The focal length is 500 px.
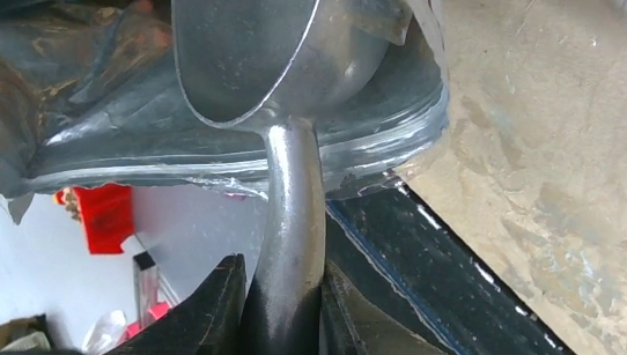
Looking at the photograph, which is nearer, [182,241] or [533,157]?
[533,157]

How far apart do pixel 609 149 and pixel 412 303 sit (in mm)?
162

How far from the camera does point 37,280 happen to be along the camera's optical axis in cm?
237.8

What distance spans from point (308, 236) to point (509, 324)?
0.636 feet

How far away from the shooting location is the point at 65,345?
88.00 inches

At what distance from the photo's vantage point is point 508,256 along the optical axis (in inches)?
10.27

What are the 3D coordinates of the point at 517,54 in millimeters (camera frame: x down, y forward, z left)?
(-51, 219, -85)

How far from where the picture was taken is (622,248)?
214mm

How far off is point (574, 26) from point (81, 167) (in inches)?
7.50

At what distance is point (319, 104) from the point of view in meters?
0.138

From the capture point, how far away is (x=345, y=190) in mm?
157

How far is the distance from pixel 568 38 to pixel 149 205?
1.933 ft

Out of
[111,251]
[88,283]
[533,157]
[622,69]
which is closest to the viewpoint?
[622,69]

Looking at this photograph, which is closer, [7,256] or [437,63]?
[437,63]

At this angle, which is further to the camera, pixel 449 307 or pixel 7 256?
pixel 7 256

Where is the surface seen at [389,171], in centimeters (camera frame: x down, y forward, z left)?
(-0.2, 15.1, -2.2)

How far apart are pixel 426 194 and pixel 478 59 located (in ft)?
0.278

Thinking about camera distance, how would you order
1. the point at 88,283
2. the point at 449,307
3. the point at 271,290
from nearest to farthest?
the point at 271,290
the point at 449,307
the point at 88,283

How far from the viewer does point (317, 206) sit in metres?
0.131

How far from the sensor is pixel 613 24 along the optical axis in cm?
18.8

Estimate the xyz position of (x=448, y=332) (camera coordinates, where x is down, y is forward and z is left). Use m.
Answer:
(0.096, 0.310, -0.083)

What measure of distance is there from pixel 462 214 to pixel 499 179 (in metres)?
0.034

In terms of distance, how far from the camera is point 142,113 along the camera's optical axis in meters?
0.180
